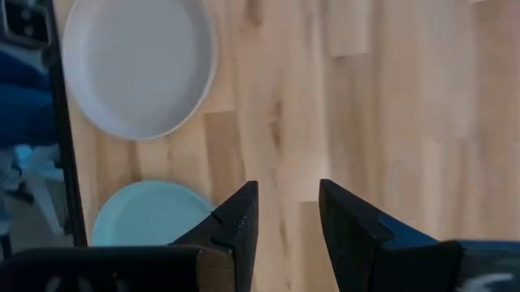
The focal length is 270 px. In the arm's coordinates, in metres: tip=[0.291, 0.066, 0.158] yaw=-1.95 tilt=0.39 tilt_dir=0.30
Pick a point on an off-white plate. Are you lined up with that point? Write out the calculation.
Off-white plate: at (140, 44)
Spot straight below the gripper: (316, 155)
Offset right in the picture ≈ -0.199 m
Offset up in the picture ≈ 0.124 m
Picture right, in the arm's axes = (cos(yaw), sin(yaw)) = (cos(-1.95), sin(-1.95)) = (-0.370, -0.929)
Picture up, in the arm's axes = (-sin(yaw), cos(yaw)) = (0.929, -0.370)
Move = offset right * picture right + offset up * picture up = -0.199 * (-0.370, -0.929) + 0.124 * (0.929, -0.370) = (0.189, 0.139) m
Goal = tip + move = (0.291, 0.066) + (0.189, 0.139) = (0.480, 0.205) m
Distance to move = sqrt(0.189^2 + 0.139^2) = 0.235 m
Lined up (within 0.02 m)? 0.235 >= 0.02, so no
